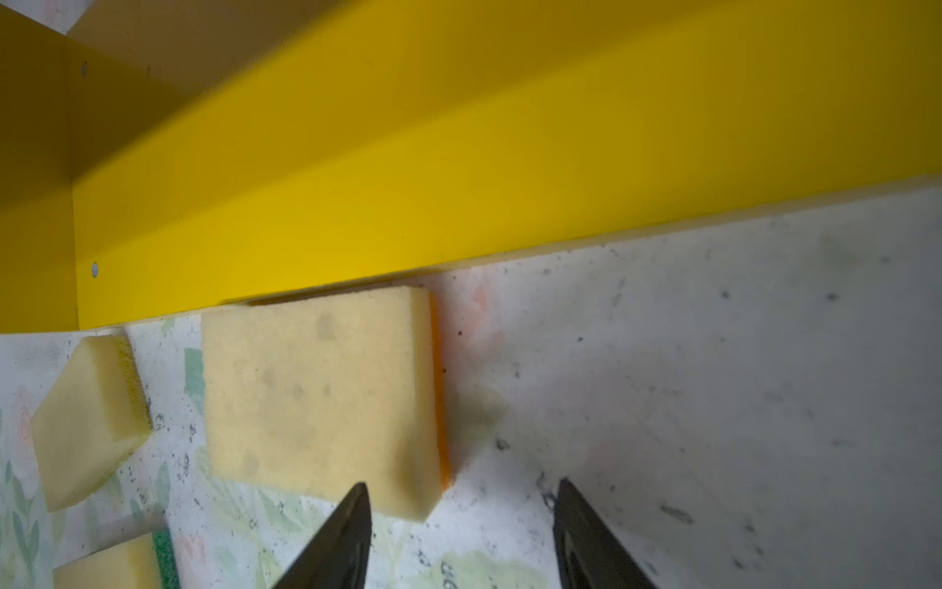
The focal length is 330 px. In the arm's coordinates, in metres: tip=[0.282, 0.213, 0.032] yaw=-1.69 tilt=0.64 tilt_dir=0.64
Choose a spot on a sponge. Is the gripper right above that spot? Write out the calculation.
Sponge: pixel (322, 401)
Going straight down, the gripper lands at: (487, 465)
Gap right in the picture: about -0.055 m
Gap up in the picture: about 0.020 m
Picture right, in the arm's axes = (cos(yaw), sin(yaw)) = (cos(-1.69), sin(-1.69)) = (-0.119, -0.993)
Picture up, in the arm's axes = (-sin(yaw), cos(yaw)) = (0.993, -0.119)
Move = gap right * picture right + gap up * picture up = -0.055 * (-0.119, -0.993) + 0.020 * (0.993, -0.119) = (0.026, 0.052) m
Target = tip + move = (0.282, 0.213) + (0.026, 0.052) = (0.308, 0.265) m
Length of the move = sqrt(0.026^2 + 0.052^2) = 0.058 m
Lined up (within 0.02 m)? 0.058 >= 0.02, so no
